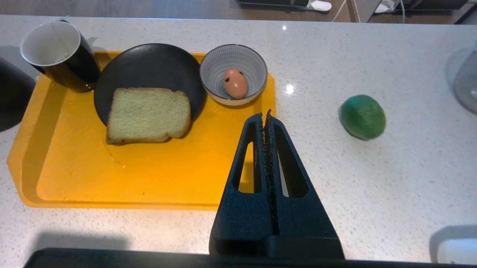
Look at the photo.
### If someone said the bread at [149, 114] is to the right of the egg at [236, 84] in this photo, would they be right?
No.

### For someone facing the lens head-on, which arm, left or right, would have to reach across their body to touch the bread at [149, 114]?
Left.

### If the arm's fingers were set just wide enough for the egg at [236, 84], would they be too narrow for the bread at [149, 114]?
Yes.

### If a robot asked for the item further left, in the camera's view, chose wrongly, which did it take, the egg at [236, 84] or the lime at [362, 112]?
The lime.

